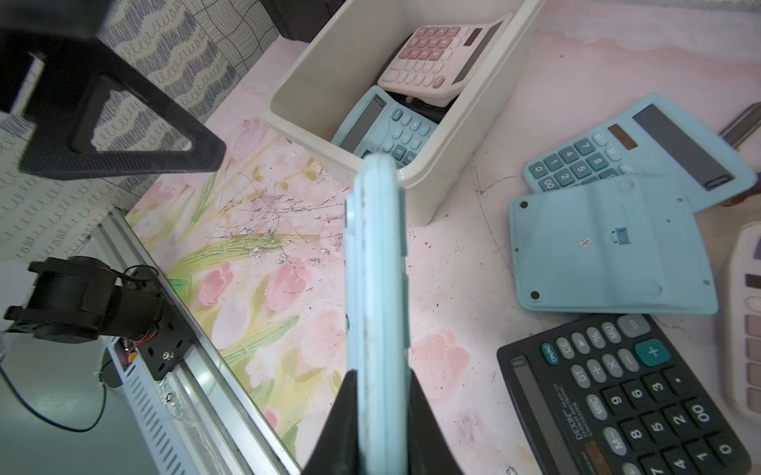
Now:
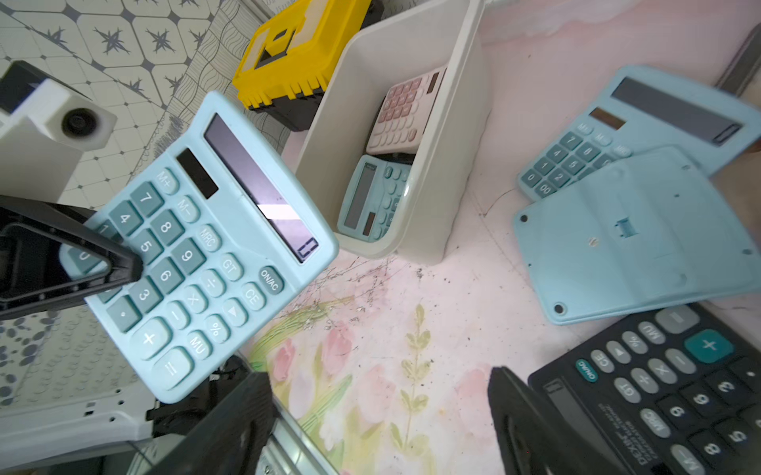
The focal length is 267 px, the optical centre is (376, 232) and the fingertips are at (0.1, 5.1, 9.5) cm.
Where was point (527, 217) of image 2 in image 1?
[528, 204]
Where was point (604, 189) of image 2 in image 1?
[611, 197]
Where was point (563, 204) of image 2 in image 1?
[567, 201]
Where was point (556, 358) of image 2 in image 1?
[521, 339]
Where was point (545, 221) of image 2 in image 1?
[545, 213]
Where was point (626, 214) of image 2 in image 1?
[625, 224]
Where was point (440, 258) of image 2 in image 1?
[427, 221]
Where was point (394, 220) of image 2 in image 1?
[416, 162]
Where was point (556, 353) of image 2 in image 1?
[519, 335]
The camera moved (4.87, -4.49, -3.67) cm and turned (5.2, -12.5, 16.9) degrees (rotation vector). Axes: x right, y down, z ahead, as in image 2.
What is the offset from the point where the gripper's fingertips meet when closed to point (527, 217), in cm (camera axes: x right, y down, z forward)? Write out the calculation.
Match in image 1: (528, 204)
Lens distortion: small
Without the rotation = (528, 204) rotated by (-5.2, 12.5, -16.9) degrees = (599, 167)
Shift in x = 599 - 527 = 72 px
Pixels from centre = 599 - 376 = 223 px
Depth = (focal length × move right - pixels from centre × move ahead) / shift = (267 × 4.87 - 223 × (-3.67)) / 72 = (1300.29 - (-818.41)) / 72 = 2118.7 / 72 = 29.4 cm
Right of the camera ≈ 16.7 cm
Down from the camera ≈ -1.5 cm
From the fingertips = (right, down, depth) - fingertips = (16.7, -1.5, 29.4) - (0.1, 5.1, 9.5) = (16.6, -6.6, 19.9) cm
If I closed now, would that point be between the fingertips? no
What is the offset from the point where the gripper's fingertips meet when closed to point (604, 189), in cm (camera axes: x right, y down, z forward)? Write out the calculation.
Match in image 1: (611, 197)
Lens distortion: small
Without the rotation = (611, 197) rotated by (-5.2, 12.5, -16.9) degrees = (708, 123)
Shift in x = 708 - 604 = 104 px
Pixels from centre = 708 - 376 = 332 px
Depth = (focal length × move right - pixels from centre × move ahead) / shift = (267 × 4.87 - 332 × (-3.67)) / 104 = (1300.29 - (-1218.44)) / 104 = 2518.73 / 104 = 24.2 cm
Right of the camera ≈ 20.7 cm
Down from the camera ≈ -3.6 cm
From the fingertips = (right, down, depth) - fingertips = (20.7, -3.6, 24.2) - (0.1, 5.1, 9.5) = (20.6, -8.7, 14.7) cm
If I closed now, would that point be between the fingertips? no
